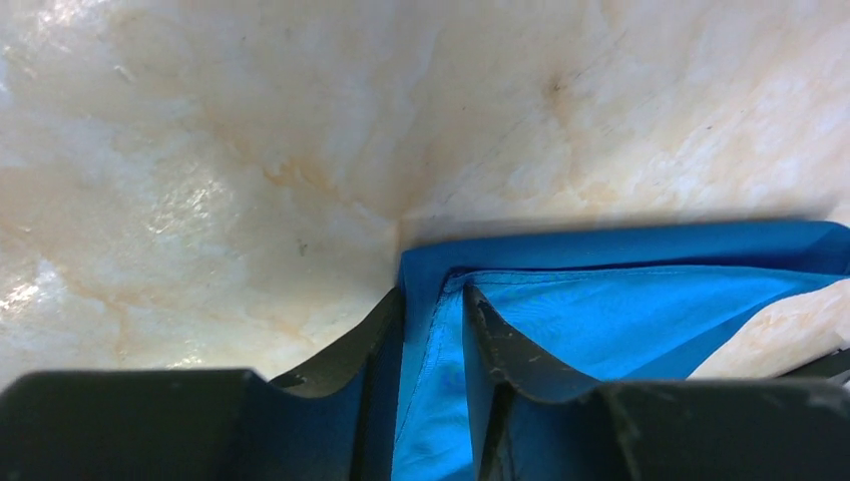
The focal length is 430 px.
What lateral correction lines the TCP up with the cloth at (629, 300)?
9.3cm to the right
